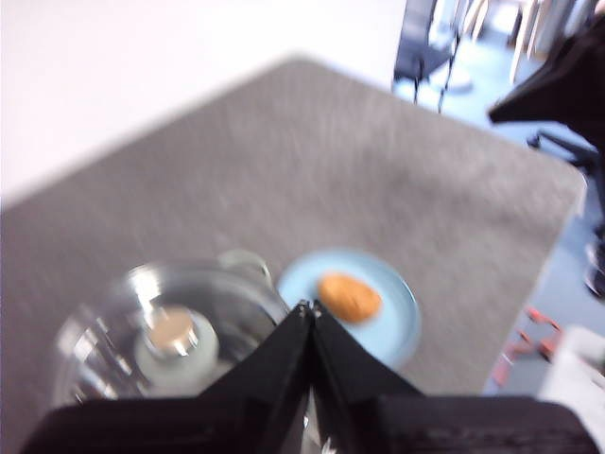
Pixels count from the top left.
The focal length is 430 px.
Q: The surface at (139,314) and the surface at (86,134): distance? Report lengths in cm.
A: 51.1 cm
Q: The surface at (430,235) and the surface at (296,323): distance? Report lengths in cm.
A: 66.4 cm
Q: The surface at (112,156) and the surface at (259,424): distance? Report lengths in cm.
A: 89.1 cm
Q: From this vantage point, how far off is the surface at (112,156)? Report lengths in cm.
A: 85.2 cm
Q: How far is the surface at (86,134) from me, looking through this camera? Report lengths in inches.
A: 32.5 in
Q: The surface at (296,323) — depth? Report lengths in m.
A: 0.111 m
